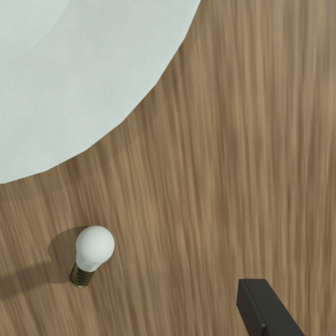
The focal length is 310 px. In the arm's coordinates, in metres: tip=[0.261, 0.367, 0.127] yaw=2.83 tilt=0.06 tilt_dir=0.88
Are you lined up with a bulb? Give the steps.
Bulb: pixel (91, 253)
Going straight down, the gripper lands at: (129, 201)
Error right in the image ≈ -0.018 m
Error up in the image ≈ -0.020 m
Image right, in the arm's axes = (cos(yaw), sin(yaw)) = (cos(2.83), sin(2.83)) = (-0.952, 0.307)
Image up, in the arm's axes = (-sin(yaw), cos(yaw)) = (-0.307, -0.952)
Move = error right × image right + error up × image up = -0.018 × (-0.952, 0.307) + (-0.020) × (-0.307, -0.952) = (0.023, 0.014) m
Target = tip + move = (0.261, 0.367) + (0.023, 0.014) = (0.284, 0.381) m
Length of the move = √(0.023² + 0.014²) = 0.027 m
Lined up (within 0.02 m)? 0.027 ≥ 0.02, so no
